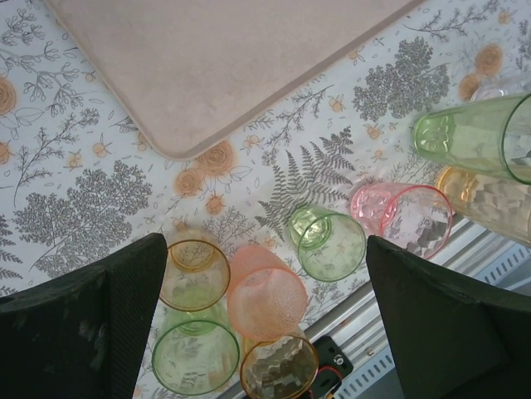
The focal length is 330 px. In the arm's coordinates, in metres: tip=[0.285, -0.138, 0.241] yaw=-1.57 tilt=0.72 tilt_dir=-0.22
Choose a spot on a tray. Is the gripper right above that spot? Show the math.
Tray: pixel (225, 58)
Where the gripper would land: (229, 182)
Gap right in the picture ~ -0.002 m
Gap up in the picture ~ 0.134 m
Picture right, in the arm's axes = (cos(yaw), sin(yaw)) = (cos(-1.57), sin(-1.57)) = (0.001, -1.000)
Picture up, in the arm's axes = (-sin(yaw), cos(yaw)) = (1.000, 0.001)
Move = gap right * picture right + gap up * picture up = -0.002 * (0.001, -1.000) + 0.134 * (1.000, 0.001) = (0.134, 0.002) m
Target = tip + move = (0.285, -0.138) + (0.134, 0.002) = (0.419, -0.136) m
Length of the move = sqrt(0.134**2 + 0.002**2) = 0.134 m
Lined up (within 0.02 m)? 0.134 >= 0.02, so no
